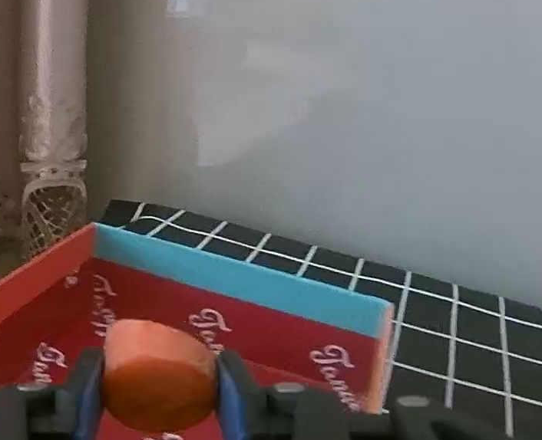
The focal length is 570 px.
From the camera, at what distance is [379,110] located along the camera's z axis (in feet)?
1.413

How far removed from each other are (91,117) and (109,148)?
0.110 feet

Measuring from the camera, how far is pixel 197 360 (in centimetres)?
11.5

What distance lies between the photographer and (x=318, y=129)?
0.450 m

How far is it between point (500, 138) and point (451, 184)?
0.054m

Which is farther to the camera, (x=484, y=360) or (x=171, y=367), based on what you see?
(x=484, y=360)

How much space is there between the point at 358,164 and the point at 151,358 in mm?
359

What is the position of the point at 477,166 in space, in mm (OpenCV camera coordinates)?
(160, -41, 420)

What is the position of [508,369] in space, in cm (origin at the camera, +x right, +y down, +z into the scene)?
(15.3, 9.1, 33.1)

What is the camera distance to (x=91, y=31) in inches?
18.86

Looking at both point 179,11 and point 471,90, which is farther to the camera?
point 179,11

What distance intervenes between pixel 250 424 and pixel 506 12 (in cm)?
38.4

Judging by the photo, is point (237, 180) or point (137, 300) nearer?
point (137, 300)

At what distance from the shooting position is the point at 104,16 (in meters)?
0.472

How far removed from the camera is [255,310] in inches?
11.25

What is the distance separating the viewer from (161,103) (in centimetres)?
48.4

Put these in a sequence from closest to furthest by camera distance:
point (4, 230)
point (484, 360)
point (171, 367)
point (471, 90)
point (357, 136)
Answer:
point (171, 367)
point (484, 360)
point (471, 90)
point (357, 136)
point (4, 230)

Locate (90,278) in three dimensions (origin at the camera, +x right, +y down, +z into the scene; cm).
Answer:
(-9.8, 3.2, 29.9)

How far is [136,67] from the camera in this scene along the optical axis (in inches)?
18.89

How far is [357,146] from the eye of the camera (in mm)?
445

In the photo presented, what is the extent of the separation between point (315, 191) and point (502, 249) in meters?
0.161

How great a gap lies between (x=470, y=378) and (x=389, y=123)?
0.203 m

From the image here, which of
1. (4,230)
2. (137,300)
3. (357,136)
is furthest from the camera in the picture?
(4,230)
